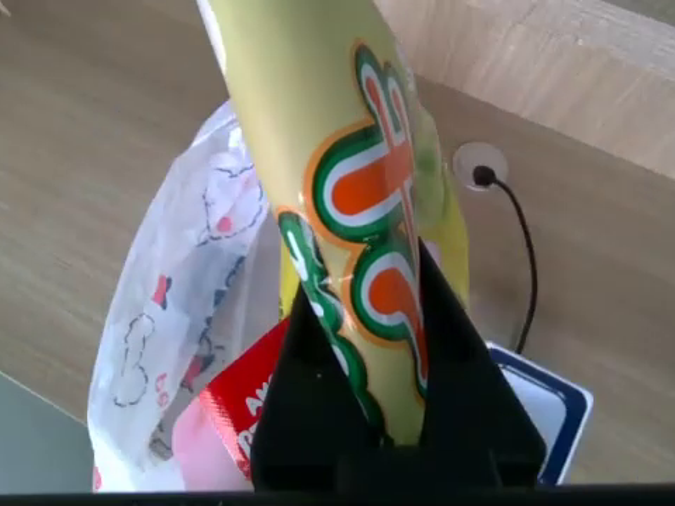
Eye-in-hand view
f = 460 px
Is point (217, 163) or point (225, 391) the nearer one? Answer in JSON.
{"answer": "point (225, 391)"}
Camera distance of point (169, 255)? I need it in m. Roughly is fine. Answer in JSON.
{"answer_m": 0.35}
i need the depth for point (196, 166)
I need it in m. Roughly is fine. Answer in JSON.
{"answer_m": 0.36}
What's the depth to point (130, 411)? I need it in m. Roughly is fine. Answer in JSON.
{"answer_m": 0.33}
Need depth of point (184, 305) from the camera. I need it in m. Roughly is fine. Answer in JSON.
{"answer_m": 0.37}
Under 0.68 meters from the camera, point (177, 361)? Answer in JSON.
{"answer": true}
